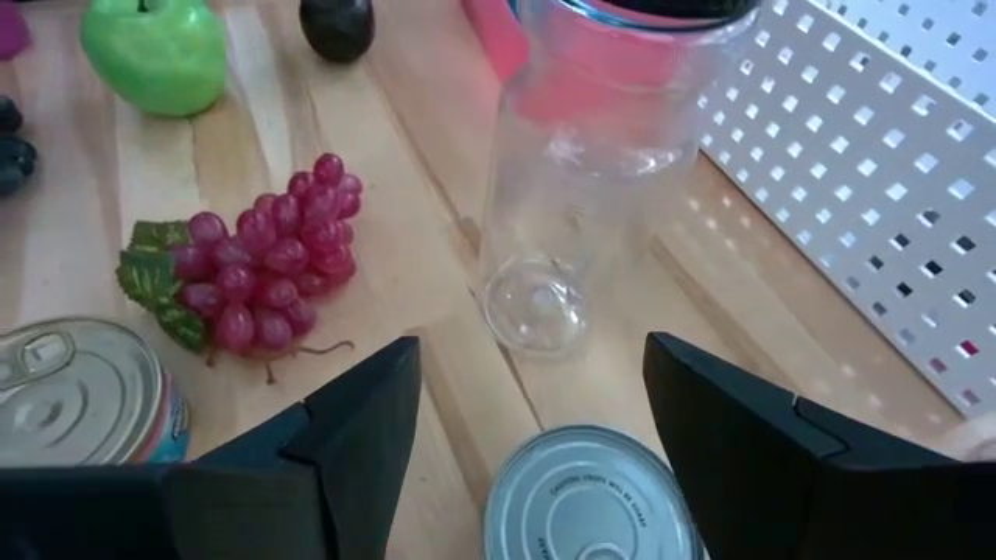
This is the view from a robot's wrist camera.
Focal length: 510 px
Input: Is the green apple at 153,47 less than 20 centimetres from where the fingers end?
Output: No
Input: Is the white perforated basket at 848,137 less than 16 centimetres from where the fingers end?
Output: No
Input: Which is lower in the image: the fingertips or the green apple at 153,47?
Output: The fingertips
